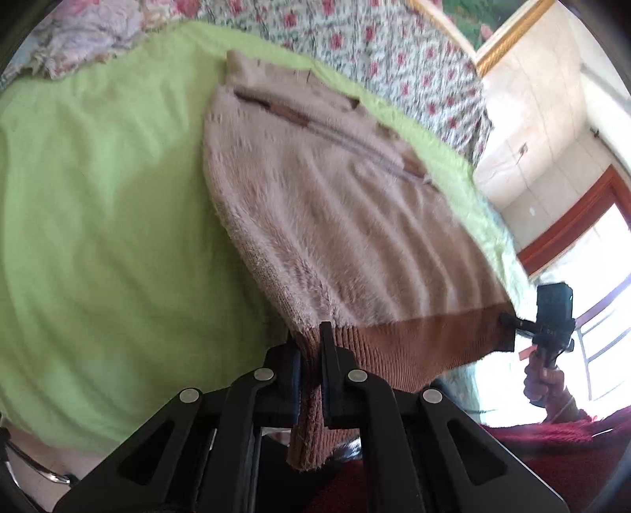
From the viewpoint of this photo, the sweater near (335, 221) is 8.1 inches away.
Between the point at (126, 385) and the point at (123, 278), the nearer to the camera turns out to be the point at (126, 385).
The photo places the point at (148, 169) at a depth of 5.2 inches.
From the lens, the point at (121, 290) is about 3.6 inches away.
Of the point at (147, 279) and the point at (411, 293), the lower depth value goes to the point at (147, 279).
